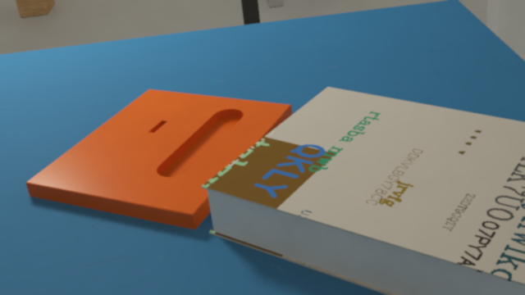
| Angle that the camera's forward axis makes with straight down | 61° |
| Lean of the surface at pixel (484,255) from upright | 90° |
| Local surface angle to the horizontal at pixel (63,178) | 0° |
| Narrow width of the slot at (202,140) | 20 mm |
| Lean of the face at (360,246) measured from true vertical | 0° |
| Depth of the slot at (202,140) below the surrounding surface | 6 mm |
